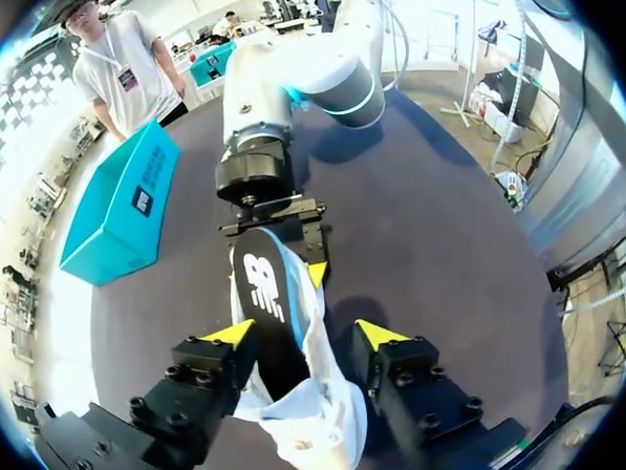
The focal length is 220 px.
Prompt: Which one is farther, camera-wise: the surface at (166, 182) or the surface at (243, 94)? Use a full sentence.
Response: Of the two, the surface at (166, 182) and the surface at (243, 94), the farther is the surface at (166, 182).

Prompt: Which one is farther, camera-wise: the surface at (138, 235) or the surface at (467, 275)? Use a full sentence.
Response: Of the two, the surface at (138, 235) and the surface at (467, 275), the farther is the surface at (138, 235).

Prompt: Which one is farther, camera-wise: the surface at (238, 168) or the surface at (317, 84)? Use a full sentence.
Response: Of the two, the surface at (238, 168) and the surface at (317, 84), the farther is the surface at (317, 84).

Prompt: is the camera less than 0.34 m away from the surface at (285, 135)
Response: yes

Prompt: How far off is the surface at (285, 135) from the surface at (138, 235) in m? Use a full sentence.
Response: distance from the surface at (138, 235) to the surface at (285, 135) is roughly 0.325 m

